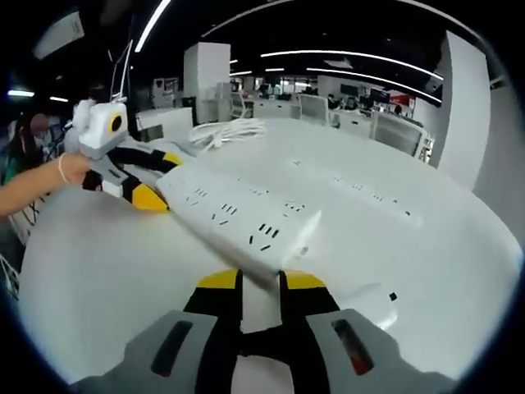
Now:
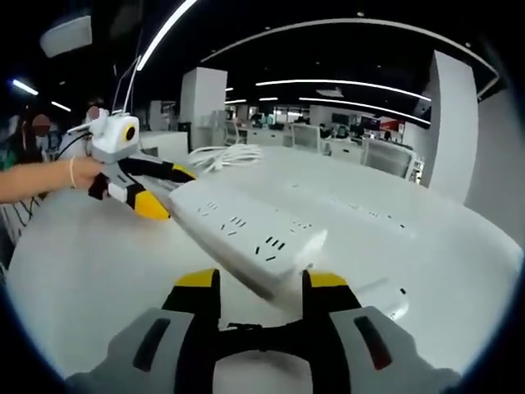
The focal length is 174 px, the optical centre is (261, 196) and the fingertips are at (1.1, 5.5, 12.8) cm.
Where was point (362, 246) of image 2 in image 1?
[361, 234]
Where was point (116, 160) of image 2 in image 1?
[105, 153]
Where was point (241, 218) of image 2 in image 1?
[231, 205]
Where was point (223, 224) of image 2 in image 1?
[214, 213]
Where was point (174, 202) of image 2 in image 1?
[161, 191]
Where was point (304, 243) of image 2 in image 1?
[299, 229]
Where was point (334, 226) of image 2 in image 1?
[333, 208]
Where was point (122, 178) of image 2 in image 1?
[115, 173]
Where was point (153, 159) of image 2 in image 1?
[145, 147]
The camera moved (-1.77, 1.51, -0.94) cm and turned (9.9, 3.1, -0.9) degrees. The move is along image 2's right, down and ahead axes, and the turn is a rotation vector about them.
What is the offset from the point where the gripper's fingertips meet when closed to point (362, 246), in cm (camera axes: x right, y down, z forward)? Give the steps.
In image 1: (361, 234)
Lens distortion: too large to triangulate
Depth by eye: about 18.9 cm
Right of the camera: about 12.9 cm
Down from the camera: about 6.4 cm
Offset = (right, down, depth) - fingertips = (12.9, 6.4, 18.9) - (1.1, 5.5, 12.8) = (11.8, 0.9, 6.1) cm
Between the fingers? no
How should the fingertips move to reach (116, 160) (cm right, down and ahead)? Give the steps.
In image 1: (105, 153)
Lens distortion: too large to triangulate
Depth by eye: about 19.3 cm
Right of the camera: about -22.1 cm
Down from the camera: about -5.6 cm
Offset = (right, down, depth) - fingertips = (-22.1, -5.6, 19.3) - (1.1, 5.5, 12.8) = (-23.2, -11.1, 6.5) cm
Between the fingers? no
